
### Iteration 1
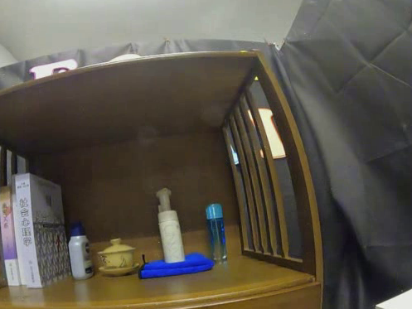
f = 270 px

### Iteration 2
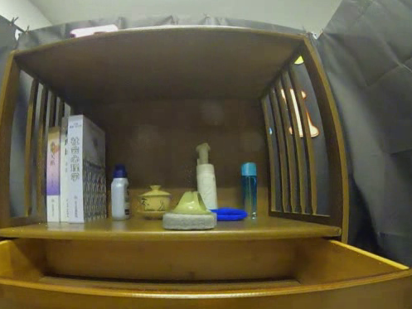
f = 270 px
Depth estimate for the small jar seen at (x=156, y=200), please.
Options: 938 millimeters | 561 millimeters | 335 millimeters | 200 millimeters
561 millimeters

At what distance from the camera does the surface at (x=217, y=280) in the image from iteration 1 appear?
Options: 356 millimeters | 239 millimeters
356 millimeters

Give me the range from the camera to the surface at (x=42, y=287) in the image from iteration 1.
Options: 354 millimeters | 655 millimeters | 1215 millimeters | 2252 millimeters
354 millimeters

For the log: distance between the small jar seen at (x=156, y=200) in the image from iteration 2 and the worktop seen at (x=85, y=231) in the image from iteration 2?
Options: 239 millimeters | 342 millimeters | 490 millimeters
239 millimeters

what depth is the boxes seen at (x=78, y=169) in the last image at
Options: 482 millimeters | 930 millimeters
482 millimeters

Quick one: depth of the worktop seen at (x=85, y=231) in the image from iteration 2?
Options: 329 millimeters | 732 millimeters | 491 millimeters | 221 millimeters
329 millimeters

